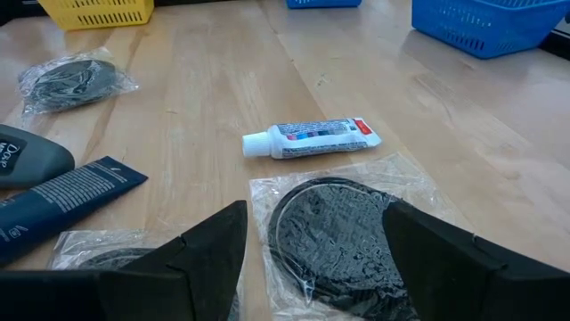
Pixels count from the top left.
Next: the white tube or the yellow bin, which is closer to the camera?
white tube

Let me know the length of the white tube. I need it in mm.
101

